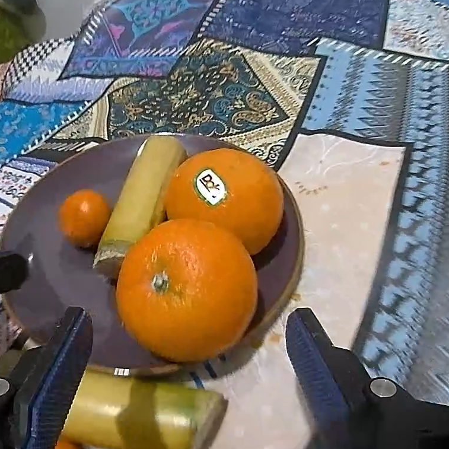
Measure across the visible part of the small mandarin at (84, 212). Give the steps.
True size: about 3.6 cm
Edges: (70, 243), (94, 191)
Size in the image = sqrt((94 - 70)^2 + (243 - 191)^2) = 57 px
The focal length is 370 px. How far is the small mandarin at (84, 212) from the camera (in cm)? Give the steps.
Distance = focal length * true size / size in the image = 370 * 3.6 / 57 = 23.4 cm
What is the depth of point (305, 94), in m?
0.296
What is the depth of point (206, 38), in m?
0.362
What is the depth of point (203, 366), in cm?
17.7
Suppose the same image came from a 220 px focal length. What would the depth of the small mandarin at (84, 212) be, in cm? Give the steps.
Distance = focal length * true size / size in the image = 220 * 3.6 / 57 = 13.9 cm
